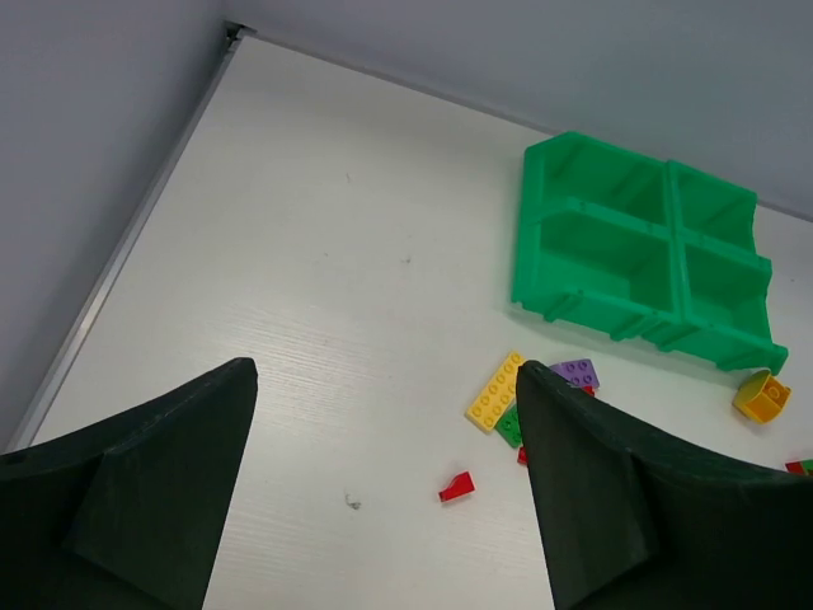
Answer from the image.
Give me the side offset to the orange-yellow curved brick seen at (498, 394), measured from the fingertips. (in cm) 11 cm to the right to line up with the orange-yellow curved brick seen at (498, 394).
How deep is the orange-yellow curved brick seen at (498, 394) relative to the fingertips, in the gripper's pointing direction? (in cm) Approx. 19 cm.
